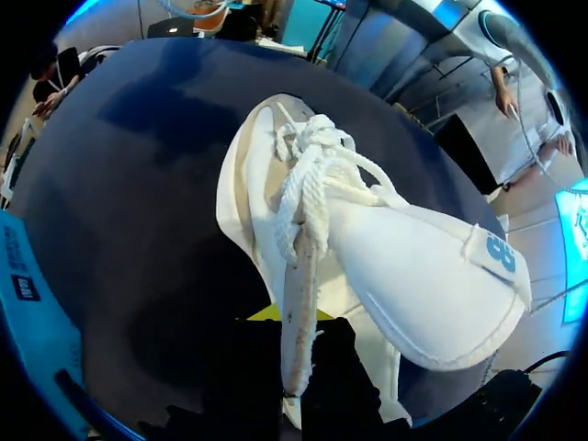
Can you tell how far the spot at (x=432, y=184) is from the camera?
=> Roughly 12.0 in.
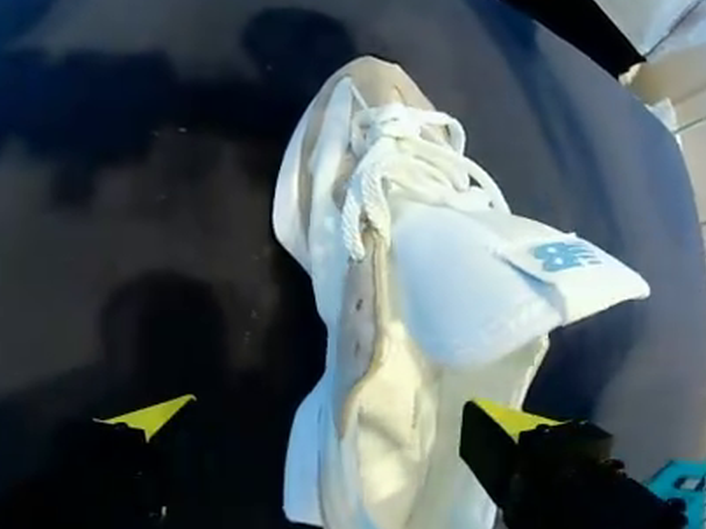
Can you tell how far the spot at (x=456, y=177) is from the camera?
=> Roughly 5.3 in.
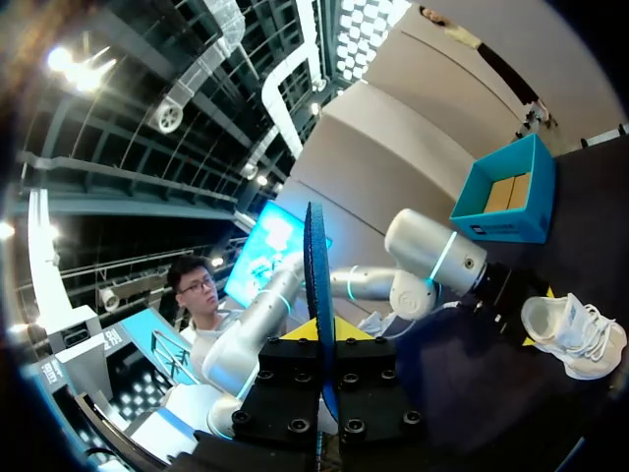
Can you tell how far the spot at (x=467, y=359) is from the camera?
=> Roughly 15.4 in.
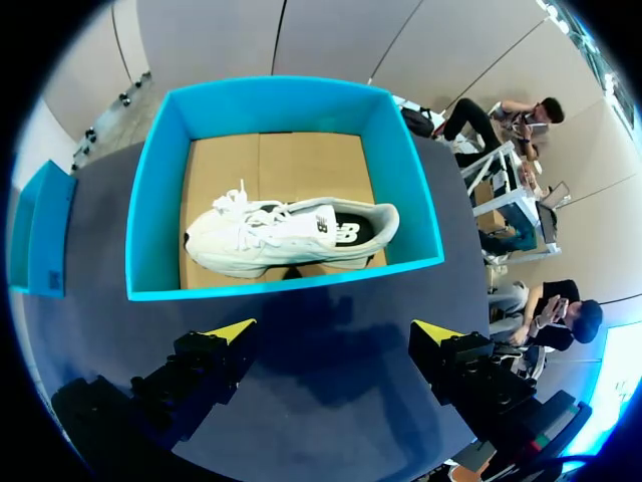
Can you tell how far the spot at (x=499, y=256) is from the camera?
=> Roughly 55.6 in.
